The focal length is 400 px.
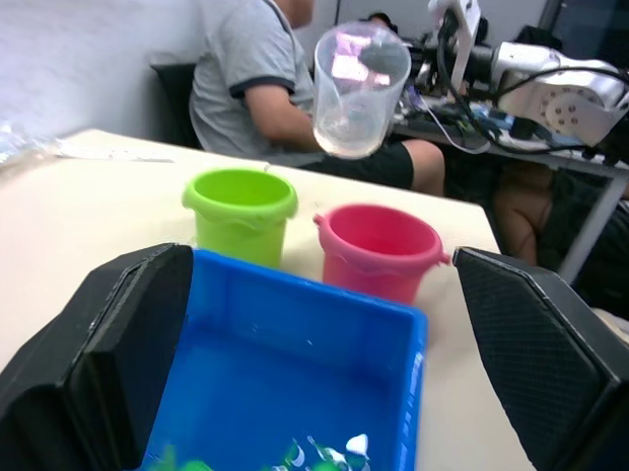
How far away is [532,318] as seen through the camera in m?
0.071

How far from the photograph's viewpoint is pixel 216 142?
101.3 cm

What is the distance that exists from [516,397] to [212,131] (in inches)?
40.25

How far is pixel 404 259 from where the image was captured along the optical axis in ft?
1.100

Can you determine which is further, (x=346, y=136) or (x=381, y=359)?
(x=346, y=136)

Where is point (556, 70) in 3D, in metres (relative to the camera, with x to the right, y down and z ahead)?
(0.226, -0.155, 0.367)

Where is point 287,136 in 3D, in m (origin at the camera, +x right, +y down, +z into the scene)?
(-0.067, -0.235, 0.937)

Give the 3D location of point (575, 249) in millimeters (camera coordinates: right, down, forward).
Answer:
(759, 41, 1148)

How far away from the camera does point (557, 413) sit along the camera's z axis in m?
0.065

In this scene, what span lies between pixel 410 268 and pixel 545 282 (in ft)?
0.868

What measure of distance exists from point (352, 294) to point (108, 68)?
80.6 cm

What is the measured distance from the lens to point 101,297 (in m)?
0.066

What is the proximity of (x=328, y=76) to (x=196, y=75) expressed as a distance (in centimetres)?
72.5

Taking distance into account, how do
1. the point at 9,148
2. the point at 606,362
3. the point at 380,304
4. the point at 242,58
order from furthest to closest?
the point at 242,58
the point at 9,148
the point at 380,304
the point at 606,362

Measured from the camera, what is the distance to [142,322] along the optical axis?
68mm

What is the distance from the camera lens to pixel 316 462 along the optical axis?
249mm

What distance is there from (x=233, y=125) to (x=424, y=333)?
841mm

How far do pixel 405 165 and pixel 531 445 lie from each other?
0.907 meters

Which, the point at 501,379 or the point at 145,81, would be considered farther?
the point at 145,81

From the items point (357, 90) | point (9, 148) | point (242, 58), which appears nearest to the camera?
point (357, 90)

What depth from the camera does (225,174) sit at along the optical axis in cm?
45.6

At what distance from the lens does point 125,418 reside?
0.064 m

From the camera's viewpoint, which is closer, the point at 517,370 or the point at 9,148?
the point at 517,370
